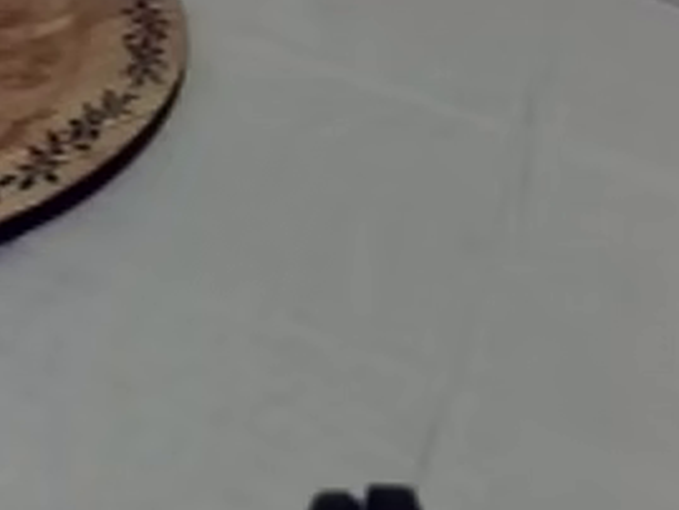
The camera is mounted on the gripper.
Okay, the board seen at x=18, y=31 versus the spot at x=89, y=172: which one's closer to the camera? the spot at x=89, y=172
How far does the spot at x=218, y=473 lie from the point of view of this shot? about 29.8 centimeters
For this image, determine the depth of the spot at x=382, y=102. about 45.8 centimeters
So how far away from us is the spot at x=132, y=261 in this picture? about 35.6 centimeters
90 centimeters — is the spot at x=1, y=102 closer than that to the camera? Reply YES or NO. YES
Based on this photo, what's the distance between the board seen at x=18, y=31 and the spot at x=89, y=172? about 11.2 centimeters
